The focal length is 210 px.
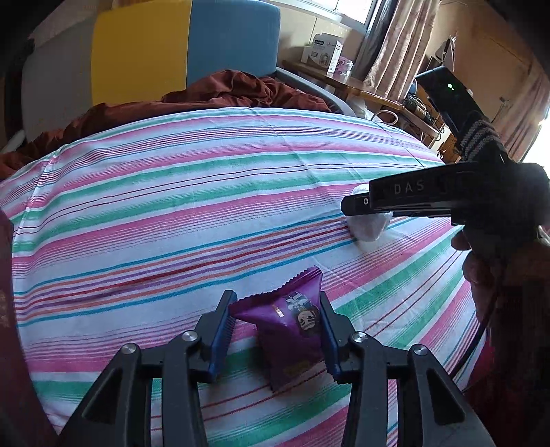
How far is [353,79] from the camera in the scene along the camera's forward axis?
3.152ft

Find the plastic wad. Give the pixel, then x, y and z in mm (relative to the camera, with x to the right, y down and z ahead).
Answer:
(370,230), at (85, -8, 171)

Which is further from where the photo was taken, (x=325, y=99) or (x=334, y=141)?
(x=325, y=99)

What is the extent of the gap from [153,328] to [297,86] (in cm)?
81.0

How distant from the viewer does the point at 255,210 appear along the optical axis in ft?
0.58

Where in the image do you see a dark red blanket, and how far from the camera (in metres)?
[241, 89], 0.425 metres

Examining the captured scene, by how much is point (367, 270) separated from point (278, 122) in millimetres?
256

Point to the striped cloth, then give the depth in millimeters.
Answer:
(172, 206), 161 millimeters

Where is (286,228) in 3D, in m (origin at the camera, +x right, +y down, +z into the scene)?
(0.011, -0.009, 0.173)

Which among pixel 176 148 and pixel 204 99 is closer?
pixel 176 148

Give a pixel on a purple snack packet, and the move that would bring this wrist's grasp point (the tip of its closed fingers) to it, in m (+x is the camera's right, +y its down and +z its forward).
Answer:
[289,330], offset (0.008, 0.008, -0.039)

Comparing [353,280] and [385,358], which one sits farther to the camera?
[353,280]

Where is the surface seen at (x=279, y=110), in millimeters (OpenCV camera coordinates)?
(11, -234, 332)

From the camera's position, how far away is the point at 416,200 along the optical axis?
9.5cm

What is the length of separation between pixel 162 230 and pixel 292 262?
4.00 inches

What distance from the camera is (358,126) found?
38.3 centimetres

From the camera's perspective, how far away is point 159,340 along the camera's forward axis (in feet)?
0.33

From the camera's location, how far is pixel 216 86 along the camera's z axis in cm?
36.9

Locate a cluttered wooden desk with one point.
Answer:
(378,93)

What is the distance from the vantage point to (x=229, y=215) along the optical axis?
16.8cm

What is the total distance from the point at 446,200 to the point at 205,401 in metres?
0.17

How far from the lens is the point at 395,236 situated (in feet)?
0.65
